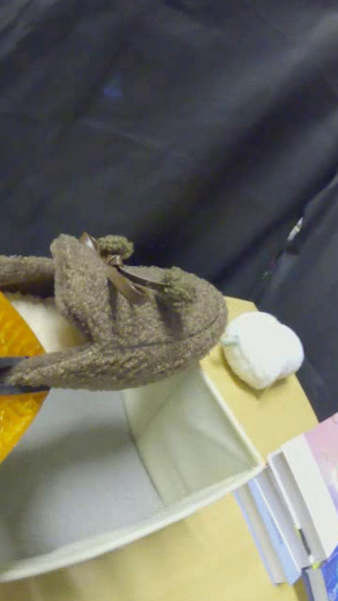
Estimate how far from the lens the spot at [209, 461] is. 22.1 centimeters.
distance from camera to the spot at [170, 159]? 56.4 centimeters.
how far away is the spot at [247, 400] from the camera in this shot 49.1 centimeters.
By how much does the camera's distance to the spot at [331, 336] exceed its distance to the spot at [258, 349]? 22.3 centimeters.
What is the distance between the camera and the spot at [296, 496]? 27.9 centimeters.
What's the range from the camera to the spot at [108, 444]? 32.3 centimeters.
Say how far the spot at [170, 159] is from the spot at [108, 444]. 51.1 centimeters.
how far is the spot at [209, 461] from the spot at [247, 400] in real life 29.7 centimeters.
